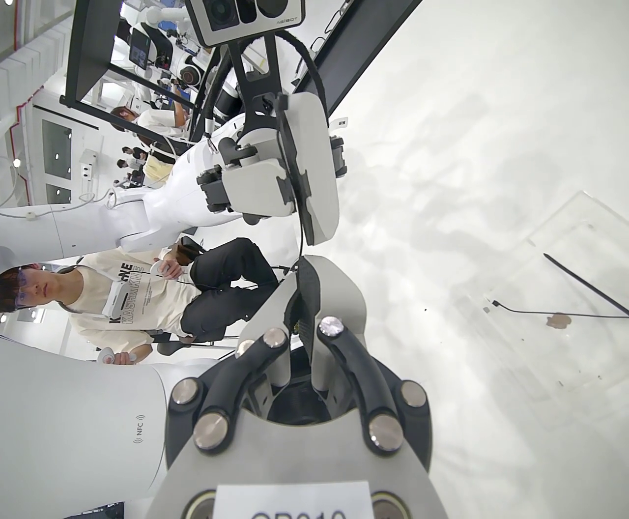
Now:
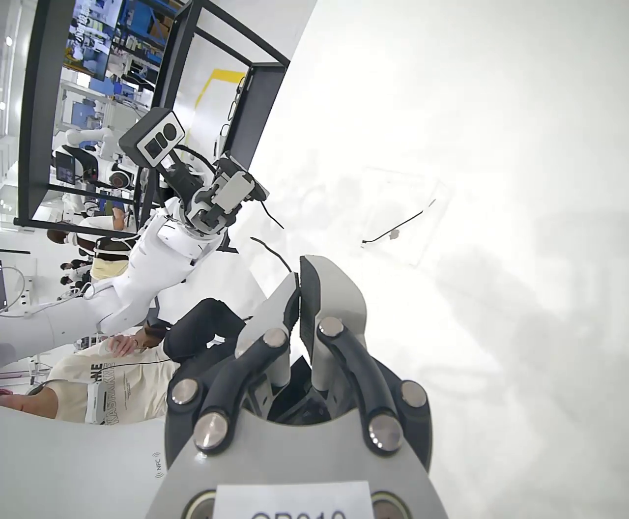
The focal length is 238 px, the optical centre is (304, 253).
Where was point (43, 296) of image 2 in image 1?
[103, 174]
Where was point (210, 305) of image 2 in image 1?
[243, 246]
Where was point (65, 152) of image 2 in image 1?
[142, 30]
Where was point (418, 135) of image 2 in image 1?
out of view
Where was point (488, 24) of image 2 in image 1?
out of view
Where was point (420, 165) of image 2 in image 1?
out of view
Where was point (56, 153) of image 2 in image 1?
[133, 30]
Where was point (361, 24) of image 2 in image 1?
out of view
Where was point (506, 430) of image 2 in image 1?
out of view
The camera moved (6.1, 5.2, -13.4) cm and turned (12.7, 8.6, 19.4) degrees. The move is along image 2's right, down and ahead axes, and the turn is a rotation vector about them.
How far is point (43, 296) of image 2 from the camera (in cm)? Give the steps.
Same point in image 1: (103, 174)
Lens distortion: too large to triangulate
Estimated depth ≈ 326.6 cm
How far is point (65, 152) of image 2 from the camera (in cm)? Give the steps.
Same point in image 1: (142, 30)
Lens distortion: too large to triangulate
Estimated depth ≈ 172.9 cm
